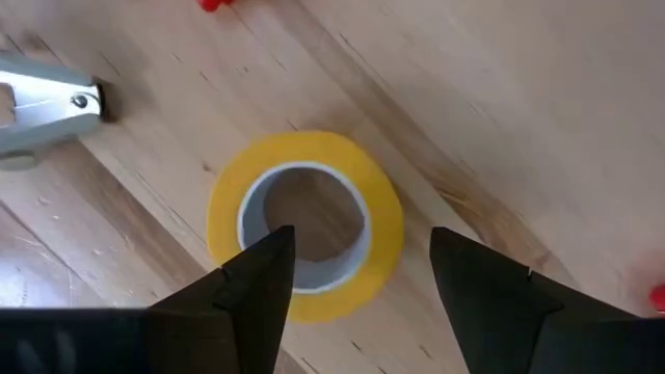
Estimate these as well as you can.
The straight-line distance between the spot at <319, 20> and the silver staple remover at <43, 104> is 0.102m.
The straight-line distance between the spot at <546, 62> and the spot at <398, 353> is 0.124m.
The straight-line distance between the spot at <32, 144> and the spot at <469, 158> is 0.159m.
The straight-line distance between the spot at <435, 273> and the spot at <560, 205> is 0.061m.
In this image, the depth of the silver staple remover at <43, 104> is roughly 0.117m.
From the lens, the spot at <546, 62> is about 0.118m away.
